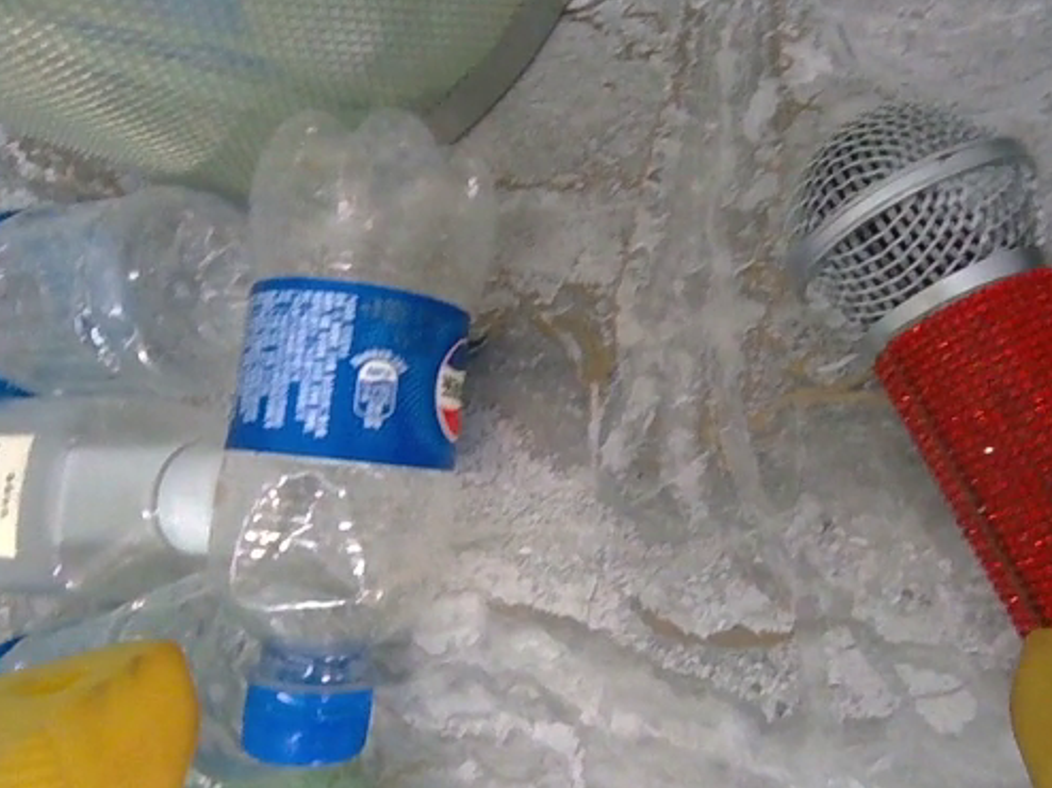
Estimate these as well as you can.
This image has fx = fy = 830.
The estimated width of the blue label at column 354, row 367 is 5 cm.
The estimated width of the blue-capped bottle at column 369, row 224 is 5 cm.
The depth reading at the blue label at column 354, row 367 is 19 cm.
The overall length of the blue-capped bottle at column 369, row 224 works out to 15 cm.
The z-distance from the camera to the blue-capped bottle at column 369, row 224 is 19 cm.
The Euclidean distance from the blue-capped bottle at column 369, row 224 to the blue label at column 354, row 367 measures 3 cm.
